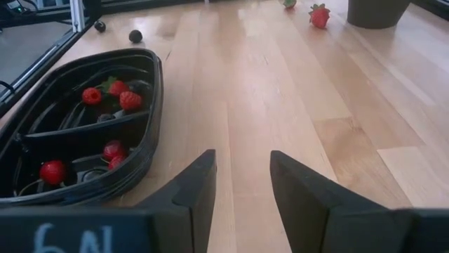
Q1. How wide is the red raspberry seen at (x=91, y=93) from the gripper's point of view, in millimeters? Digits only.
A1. 23

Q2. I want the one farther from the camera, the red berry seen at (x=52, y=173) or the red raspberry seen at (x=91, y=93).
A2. red raspberry

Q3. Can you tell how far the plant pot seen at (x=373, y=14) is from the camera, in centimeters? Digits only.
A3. 37.2

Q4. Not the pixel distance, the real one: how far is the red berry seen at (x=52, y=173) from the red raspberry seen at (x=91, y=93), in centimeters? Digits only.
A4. 13.1

